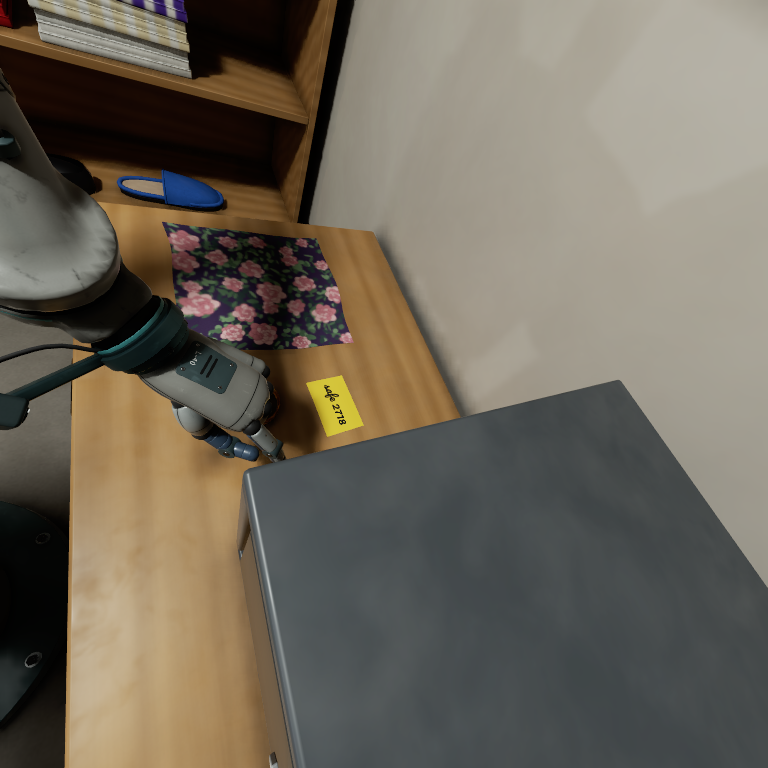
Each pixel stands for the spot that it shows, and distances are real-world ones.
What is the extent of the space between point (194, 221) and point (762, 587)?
2.641 feet

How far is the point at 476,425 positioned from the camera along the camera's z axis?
203 millimetres

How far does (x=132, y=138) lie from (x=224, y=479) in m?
1.25

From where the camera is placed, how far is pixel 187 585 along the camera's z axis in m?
0.33

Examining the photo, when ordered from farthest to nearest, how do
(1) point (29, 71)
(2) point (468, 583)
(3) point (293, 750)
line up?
1. (1) point (29, 71)
2. (2) point (468, 583)
3. (3) point (293, 750)

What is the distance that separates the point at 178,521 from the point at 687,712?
1.373 ft

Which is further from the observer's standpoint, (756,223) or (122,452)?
(122,452)

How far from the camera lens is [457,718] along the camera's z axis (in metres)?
0.13

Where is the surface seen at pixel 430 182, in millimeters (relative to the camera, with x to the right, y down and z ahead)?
(84, -364, 588)

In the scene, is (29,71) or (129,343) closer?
(129,343)

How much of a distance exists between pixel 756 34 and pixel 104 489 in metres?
0.70

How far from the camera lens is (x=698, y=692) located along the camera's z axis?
0.17 m

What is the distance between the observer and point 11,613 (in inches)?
27.97

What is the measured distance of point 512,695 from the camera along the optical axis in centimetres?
13.7

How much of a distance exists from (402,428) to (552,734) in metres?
0.39

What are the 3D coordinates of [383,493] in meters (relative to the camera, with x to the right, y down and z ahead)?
(0.000, 0.054, 0.159)

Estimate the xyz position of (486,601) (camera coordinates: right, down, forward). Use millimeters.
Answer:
(48, 102, 152)

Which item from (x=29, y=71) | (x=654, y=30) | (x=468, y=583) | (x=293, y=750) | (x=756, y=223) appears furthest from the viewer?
(x=29, y=71)

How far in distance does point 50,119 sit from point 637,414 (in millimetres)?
1552

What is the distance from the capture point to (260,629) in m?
0.18

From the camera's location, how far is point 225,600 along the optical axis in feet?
1.09

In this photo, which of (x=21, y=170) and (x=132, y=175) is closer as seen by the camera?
(x=21, y=170)

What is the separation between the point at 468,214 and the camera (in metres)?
0.52
